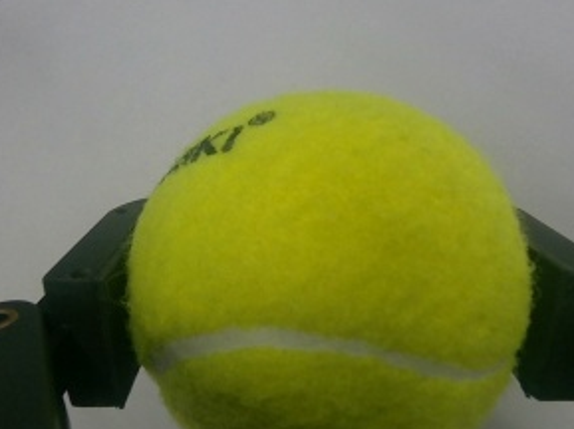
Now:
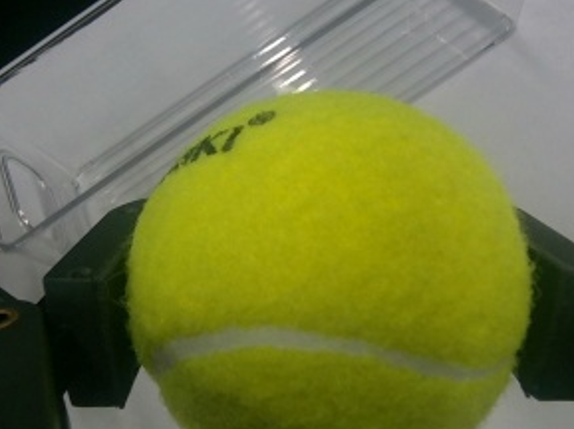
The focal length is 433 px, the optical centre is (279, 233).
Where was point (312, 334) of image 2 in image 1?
moved
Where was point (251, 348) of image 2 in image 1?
moved
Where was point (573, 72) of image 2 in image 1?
out of view
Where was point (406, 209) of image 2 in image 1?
moved
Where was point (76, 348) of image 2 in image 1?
on the gripper
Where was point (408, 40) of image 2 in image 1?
out of view
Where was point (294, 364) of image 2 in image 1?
moved
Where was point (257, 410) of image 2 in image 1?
moved
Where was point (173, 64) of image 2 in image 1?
out of view
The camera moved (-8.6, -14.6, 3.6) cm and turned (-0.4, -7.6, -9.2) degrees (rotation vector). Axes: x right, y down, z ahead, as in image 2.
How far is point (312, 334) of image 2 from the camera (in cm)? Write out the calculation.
In image 1: it moved, so can't triangulate
Depth ~ 5.6 cm
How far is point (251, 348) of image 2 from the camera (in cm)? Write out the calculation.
In image 1: it moved, so can't triangulate
Depth ~ 5.7 cm
